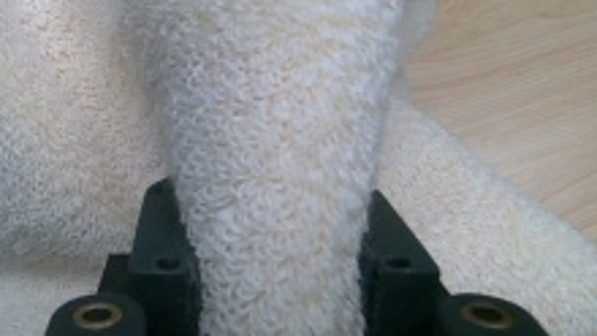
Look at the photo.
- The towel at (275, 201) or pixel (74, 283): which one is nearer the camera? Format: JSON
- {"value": "towel at (275, 201)"}
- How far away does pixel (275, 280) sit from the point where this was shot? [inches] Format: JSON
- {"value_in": 3.1}
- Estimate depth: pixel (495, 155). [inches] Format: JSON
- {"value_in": 13.5}
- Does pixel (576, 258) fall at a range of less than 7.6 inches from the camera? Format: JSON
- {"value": true}
